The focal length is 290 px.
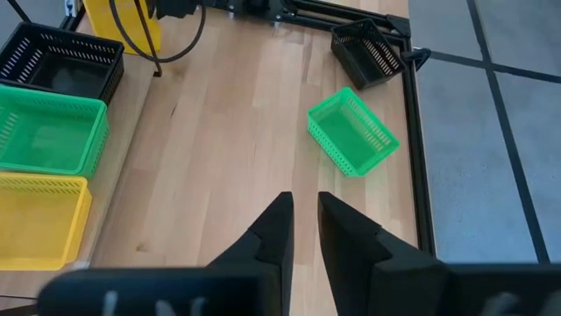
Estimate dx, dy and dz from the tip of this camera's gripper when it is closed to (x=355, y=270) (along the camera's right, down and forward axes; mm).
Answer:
(7, 9, -43)

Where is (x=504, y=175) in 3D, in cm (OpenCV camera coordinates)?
(126.9, 11.1, 156.6)

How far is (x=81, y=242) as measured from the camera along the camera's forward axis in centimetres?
38.5

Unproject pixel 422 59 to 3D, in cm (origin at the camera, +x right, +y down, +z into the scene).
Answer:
(33.9, -23.1, 66.1)

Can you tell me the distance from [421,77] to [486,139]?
53.0 cm

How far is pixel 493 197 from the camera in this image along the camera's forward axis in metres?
1.499

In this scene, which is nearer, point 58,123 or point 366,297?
point 366,297

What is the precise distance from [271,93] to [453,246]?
50.90 inches

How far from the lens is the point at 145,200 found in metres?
0.455

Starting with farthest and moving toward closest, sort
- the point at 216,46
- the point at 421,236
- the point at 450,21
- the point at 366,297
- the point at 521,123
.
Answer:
the point at 450,21
the point at 521,123
the point at 216,46
the point at 421,236
the point at 366,297

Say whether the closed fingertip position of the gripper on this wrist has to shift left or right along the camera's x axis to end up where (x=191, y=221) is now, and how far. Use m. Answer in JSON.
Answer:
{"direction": "left", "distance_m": 0.155}

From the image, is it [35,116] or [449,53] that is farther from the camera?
[449,53]

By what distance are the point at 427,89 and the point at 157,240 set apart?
70.01 inches

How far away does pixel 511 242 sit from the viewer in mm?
1416

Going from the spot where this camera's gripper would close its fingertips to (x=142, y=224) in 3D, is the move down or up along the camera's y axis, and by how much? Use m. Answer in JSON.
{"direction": "down", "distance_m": 0.089}

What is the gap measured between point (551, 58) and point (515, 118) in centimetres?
77.8

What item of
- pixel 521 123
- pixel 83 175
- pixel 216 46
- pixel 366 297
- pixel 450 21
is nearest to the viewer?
pixel 366 297

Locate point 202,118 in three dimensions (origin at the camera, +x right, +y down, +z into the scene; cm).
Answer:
(-14.7, -7.1, 53.1)

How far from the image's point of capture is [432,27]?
195.9 cm

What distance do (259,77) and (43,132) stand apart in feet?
1.259

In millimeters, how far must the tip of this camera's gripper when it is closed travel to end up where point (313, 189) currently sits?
408

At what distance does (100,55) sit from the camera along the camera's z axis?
47.3cm

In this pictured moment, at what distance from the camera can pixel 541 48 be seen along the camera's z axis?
82.01 inches

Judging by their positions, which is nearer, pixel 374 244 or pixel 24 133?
pixel 374 244

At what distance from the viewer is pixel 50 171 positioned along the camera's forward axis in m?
0.353

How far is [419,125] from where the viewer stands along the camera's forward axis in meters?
0.589

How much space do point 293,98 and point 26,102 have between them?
43.7 cm
